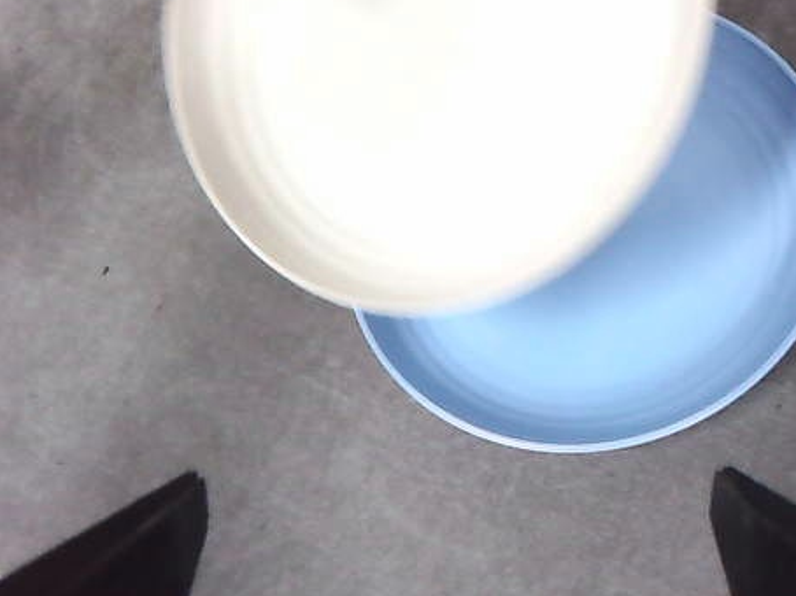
**Could you tell me how far to the left or right the blue plate at (674, 300) is from the fingers?
A) left by 9 cm
B) right by 9 cm**
B

**How far does the hand have to reach forward to get level with the blue plate at (674, 300)?
A) 34 cm
B) 19 cm**
B

**How far away is the white plate at (437, 90) from the hand's fingertips?
A) 126 cm
B) 19 cm
C) 67 cm
D) 35 cm**
B

